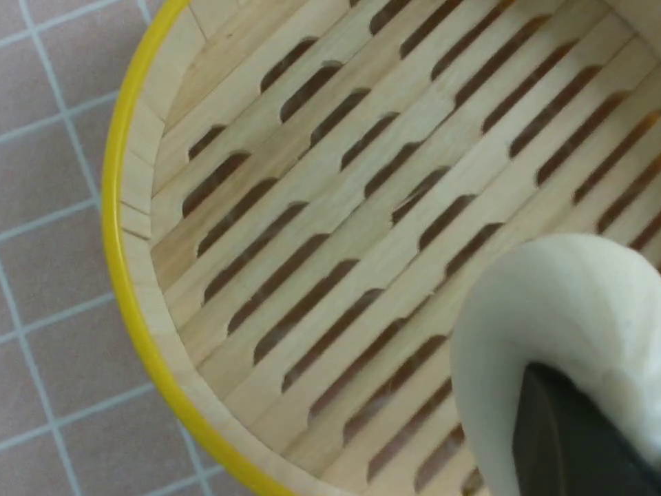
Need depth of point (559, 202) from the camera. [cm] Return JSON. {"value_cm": 22.5}
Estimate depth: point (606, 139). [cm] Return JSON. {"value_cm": 22.8}
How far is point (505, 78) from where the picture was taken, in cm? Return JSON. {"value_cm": 23.5}
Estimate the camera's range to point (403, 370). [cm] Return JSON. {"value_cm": 22.0}
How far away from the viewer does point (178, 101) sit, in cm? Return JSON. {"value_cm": 23.0}
